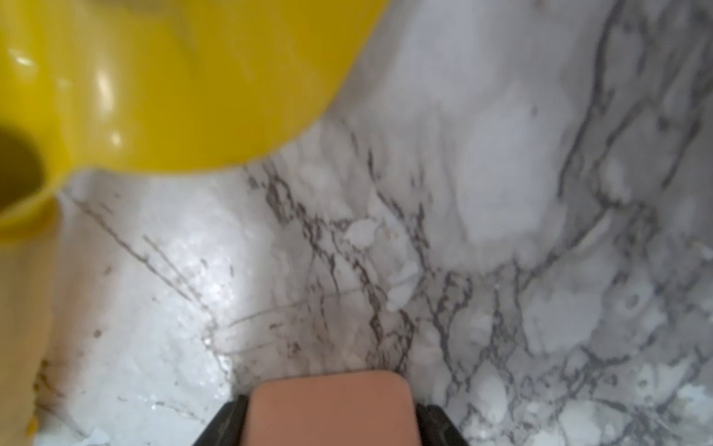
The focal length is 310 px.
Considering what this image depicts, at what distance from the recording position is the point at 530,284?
0.08m

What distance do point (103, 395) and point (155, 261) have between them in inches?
2.08

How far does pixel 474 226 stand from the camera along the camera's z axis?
0.08 metres

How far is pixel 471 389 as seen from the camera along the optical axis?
9.8cm

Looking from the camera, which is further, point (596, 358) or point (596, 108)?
point (596, 358)

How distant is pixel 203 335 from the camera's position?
0.08 meters

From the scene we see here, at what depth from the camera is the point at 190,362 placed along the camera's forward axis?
0.08 meters

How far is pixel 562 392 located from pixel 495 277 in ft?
0.17

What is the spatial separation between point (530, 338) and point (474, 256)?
3.3cm

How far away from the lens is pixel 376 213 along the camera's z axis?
2.86 inches

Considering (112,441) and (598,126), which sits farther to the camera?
(112,441)

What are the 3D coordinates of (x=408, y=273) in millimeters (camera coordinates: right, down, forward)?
(13, 12, 79)

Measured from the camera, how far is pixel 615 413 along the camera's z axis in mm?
107

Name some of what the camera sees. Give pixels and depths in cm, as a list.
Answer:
- salmon power strip [332,445]: 7.5 cm

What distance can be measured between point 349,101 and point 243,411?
0.08m

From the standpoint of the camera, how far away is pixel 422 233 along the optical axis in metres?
0.08

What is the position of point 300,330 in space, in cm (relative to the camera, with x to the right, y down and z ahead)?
(-1.6, 2.8, 8.3)
